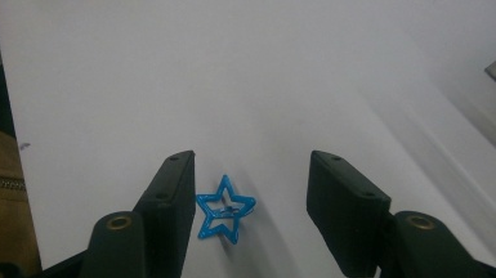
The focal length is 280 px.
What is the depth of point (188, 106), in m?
0.159
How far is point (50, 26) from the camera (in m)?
0.186
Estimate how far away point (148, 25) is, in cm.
18.6
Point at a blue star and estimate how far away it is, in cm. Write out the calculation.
Position in the image: (224, 216)
Edges: (207, 237), (232, 187)
Size in the image = √((232 - 207)² + (237 - 187)²) = 56 px
Actual size ≈ 2.7 cm
Distance from the camera = focal length · actual size / size in the image = 280 · 2.7 / 56 = 13.5 cm
